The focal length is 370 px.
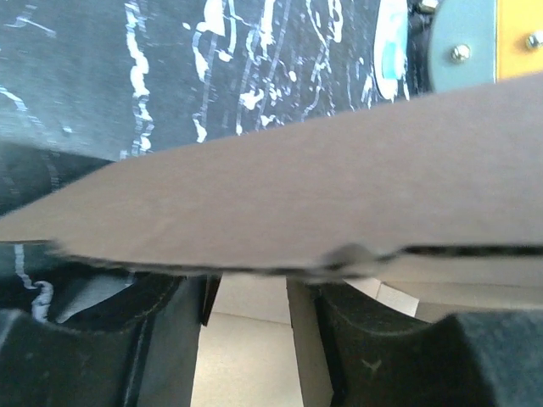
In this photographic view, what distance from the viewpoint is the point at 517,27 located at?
1.472 feet

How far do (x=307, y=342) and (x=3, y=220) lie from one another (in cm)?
9.9

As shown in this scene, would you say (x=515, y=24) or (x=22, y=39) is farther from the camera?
(x=515, y=24)

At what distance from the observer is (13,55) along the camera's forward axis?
4.50 inches

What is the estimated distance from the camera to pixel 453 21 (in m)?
0.481

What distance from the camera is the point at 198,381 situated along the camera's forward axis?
18.2cm

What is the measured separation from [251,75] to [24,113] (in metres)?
0.132

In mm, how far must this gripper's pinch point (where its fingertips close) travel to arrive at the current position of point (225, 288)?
58

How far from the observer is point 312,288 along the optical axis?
9.9 cm

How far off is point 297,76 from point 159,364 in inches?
9.08

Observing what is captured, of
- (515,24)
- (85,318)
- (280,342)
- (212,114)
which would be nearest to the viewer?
(85,318)

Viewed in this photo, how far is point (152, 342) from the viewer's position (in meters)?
0.066

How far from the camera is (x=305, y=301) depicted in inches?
3.89

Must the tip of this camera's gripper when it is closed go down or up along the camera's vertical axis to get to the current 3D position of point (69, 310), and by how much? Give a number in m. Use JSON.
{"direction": "down", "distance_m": 0.020}

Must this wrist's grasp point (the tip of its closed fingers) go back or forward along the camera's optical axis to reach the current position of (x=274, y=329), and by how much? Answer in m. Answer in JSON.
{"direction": "forward", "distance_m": 0.089}

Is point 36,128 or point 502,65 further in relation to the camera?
point 502,65

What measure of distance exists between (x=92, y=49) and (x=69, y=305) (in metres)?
0.097

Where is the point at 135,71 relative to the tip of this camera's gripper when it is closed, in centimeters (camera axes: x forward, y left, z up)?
(0.3, 4.7, 7.5)

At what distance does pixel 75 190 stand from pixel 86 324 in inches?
2.59

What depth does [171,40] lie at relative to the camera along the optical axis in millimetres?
168

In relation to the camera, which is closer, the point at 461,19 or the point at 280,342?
the point at 280,342

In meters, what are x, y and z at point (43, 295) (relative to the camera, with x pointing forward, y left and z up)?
(0.123, 0.080, -0.032)

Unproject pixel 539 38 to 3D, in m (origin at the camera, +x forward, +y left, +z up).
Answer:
(0.439, -0.309, 0.191)

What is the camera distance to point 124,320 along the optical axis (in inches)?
2.87

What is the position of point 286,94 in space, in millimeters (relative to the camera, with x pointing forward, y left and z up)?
(251, -10, 74)

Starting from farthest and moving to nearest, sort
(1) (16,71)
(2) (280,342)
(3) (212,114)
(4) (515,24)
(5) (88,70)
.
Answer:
1. (4) (515,24)
2. (2) (280,342)
3. (3) (212,114)
4. (5) (88,70)
5. (1) (16,71)
